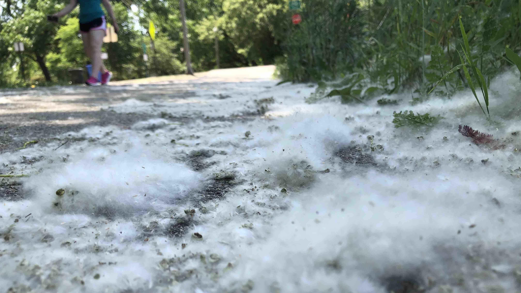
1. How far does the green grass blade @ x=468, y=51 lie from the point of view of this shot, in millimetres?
approximately 717 mm
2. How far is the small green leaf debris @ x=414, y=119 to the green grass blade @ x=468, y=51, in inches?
approximately 5.3 in
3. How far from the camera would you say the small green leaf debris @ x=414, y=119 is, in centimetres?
approximately 78.6 cm
